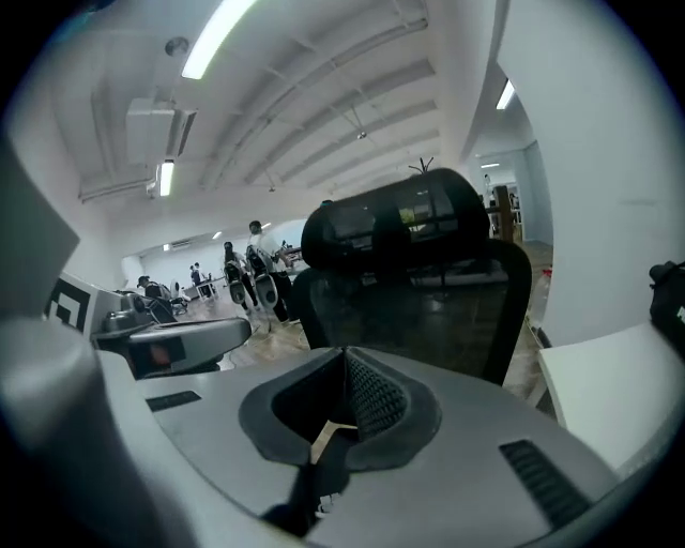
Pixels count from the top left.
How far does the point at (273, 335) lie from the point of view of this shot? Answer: Approximately 2.17 m.
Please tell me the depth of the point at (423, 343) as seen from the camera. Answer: Approximately 0.32 m.
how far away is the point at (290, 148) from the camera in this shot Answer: Approximately 3.27 m.
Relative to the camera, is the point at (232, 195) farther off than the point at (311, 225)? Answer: Yes.
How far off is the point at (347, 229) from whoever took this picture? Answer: Approximately 0.35 m.
